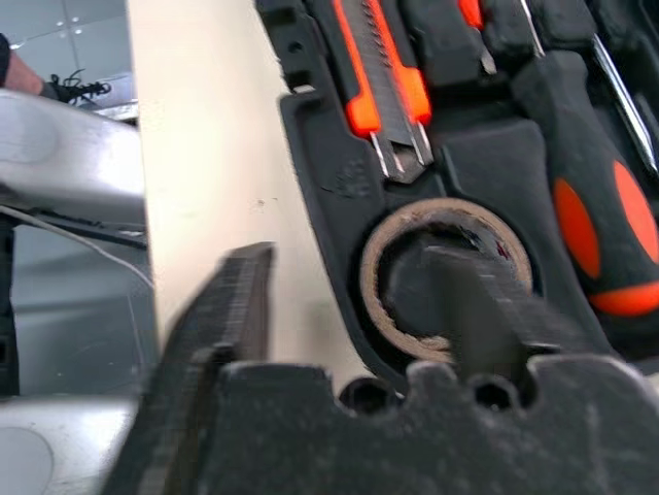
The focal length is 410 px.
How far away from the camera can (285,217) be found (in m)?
0.149

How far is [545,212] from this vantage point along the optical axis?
13.0 centimetres

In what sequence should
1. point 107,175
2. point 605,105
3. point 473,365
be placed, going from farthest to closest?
1. point 107,175
2. point 605,105
3. point 473,365

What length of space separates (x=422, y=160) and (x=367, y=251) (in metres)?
0.039

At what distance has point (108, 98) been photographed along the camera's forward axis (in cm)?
96.1

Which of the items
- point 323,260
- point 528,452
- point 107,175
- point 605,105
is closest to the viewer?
point 528,452

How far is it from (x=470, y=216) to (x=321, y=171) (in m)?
0.049

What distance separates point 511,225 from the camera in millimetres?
130

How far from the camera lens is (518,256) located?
124mm

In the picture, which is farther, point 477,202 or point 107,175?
point 107,175

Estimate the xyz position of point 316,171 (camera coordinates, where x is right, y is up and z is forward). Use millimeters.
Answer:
(-3, 24, 134)

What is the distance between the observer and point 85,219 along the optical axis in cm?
35.7

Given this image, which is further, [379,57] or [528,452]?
[379,57]

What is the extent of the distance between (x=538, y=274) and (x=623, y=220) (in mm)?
32

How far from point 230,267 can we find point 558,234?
0.103 m

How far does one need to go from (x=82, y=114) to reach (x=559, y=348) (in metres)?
0.369

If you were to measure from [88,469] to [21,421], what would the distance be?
51 mm

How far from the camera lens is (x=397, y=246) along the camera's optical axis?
131 mm

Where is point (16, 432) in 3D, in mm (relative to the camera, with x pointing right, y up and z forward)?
(-186, -113, 243)

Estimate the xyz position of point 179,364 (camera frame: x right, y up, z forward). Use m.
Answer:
(-0.026, -0.021, 0.072)

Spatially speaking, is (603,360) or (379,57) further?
(379,57)

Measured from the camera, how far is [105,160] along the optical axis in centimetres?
33.2

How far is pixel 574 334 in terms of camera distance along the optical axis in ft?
0.244
